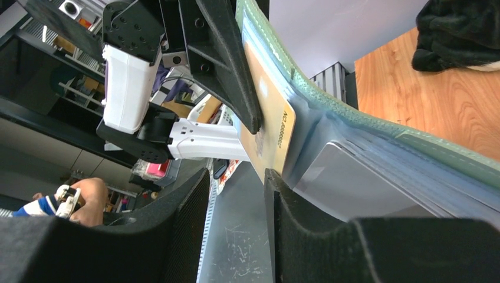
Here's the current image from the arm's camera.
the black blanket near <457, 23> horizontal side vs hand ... right
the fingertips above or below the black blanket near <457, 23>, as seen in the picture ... below
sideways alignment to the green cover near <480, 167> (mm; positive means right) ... +87
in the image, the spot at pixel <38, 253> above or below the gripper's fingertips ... below
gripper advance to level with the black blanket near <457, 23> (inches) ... 11.2
